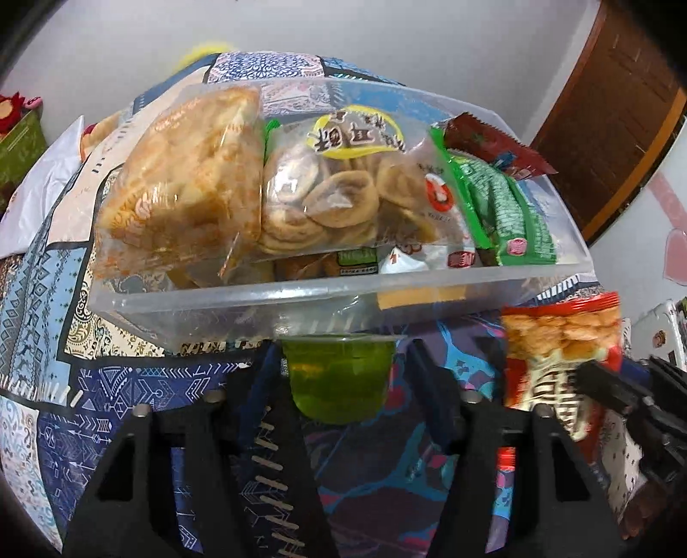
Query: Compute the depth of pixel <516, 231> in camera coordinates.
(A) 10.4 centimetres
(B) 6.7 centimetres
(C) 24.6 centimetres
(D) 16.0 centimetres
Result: A
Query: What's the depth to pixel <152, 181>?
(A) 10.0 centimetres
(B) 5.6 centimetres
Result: B
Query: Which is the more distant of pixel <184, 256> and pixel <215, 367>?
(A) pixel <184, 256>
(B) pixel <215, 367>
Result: B
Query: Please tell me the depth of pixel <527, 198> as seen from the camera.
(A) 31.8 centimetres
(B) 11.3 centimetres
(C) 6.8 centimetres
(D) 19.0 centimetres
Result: B
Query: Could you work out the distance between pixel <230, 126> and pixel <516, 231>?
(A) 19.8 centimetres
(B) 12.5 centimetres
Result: B
